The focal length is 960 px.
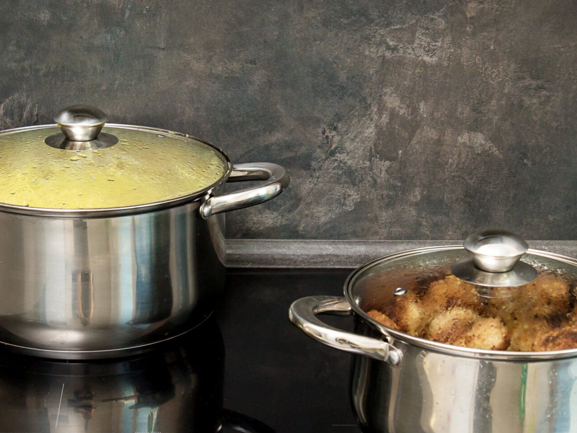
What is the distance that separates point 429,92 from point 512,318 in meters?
0.50

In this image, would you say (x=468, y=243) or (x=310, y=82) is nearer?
(x=468, y=243)

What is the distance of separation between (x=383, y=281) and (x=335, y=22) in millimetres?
457

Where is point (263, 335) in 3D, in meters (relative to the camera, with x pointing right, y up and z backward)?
(-0.03, -0.14, -1.14)

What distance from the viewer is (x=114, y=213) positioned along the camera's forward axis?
943 mm

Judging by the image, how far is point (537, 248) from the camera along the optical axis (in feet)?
4.37

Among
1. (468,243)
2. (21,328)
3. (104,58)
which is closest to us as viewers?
(468,243)

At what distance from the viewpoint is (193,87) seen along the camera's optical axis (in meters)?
1.26

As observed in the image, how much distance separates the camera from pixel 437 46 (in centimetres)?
126

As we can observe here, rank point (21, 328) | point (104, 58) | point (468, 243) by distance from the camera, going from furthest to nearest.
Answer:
point (104, 58) > point (21, 328) > point (468, 243)

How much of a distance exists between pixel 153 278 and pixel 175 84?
35cm

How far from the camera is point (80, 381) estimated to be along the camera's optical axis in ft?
3.30

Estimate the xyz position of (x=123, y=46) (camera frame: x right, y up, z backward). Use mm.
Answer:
(-214, 219, -1231)

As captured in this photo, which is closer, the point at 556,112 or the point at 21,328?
the point at 21,328

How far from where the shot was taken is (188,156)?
1100mm

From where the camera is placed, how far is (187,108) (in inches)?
49.7

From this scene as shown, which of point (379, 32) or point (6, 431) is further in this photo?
point (379, 32)

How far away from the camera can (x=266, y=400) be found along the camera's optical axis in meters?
1.00

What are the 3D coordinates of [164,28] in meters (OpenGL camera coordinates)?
(-0.16, 0.24, -1.23)

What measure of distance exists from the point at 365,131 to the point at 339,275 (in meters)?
0.20

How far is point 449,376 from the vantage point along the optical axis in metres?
0.78

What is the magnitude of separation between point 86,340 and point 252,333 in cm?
22

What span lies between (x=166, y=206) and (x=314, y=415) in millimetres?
260
